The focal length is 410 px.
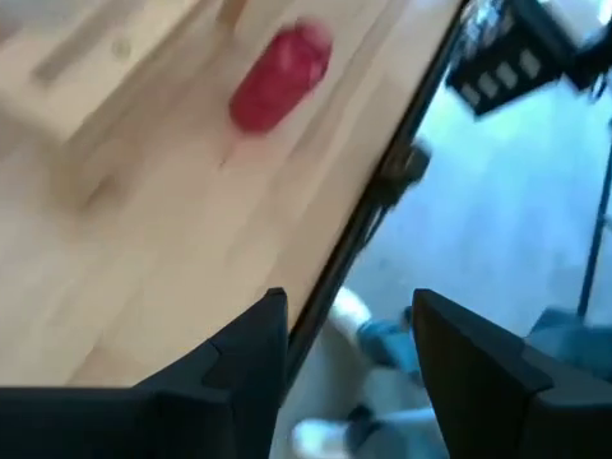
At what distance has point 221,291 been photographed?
38.3 centimetres

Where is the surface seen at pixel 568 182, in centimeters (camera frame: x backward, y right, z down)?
(-213.2, 137.2, -24.4)

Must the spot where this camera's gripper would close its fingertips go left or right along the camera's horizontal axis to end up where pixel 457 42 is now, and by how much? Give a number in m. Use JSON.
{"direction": "right", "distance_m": 0.211}

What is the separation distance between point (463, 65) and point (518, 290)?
51.58 inches

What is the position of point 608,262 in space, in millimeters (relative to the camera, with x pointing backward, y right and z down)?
(-2193, 1639, 176)

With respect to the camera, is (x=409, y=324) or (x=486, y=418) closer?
(x=486, y=418)

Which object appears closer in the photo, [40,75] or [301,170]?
[40,75]

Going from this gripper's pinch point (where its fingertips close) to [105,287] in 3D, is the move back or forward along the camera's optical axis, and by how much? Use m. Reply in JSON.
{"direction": "forward", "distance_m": 0.230}

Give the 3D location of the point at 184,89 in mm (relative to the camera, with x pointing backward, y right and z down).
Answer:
(-398, -117, -134)

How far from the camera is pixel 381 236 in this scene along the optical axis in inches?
59.37

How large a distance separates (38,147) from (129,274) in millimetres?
125

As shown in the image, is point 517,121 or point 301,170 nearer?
point 301,170

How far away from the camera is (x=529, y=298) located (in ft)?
6.02

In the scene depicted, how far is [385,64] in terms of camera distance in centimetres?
52.6

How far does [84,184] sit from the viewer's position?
13.56 inches

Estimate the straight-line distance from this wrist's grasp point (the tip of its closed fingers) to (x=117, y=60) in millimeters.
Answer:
178

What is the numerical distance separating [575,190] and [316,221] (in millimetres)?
2237

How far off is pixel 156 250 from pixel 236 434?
1.069 feet

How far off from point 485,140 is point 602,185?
97.3 cm

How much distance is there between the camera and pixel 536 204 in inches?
77.55

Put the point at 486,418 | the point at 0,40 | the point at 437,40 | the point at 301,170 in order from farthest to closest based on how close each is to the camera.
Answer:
the point at 437,40, the point at 301,170, the point at 0,40, the point at 486,418

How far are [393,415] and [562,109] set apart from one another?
1924mm

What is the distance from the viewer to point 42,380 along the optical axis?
0.31m

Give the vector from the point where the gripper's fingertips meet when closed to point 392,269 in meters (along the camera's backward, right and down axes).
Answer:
(-1.397, 0.303, 0.127)

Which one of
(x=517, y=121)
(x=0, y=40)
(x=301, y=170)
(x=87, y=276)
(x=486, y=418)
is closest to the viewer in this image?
(x=486, y=418)

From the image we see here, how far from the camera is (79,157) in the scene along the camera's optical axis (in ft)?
1.13

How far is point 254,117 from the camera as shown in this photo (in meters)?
0.39
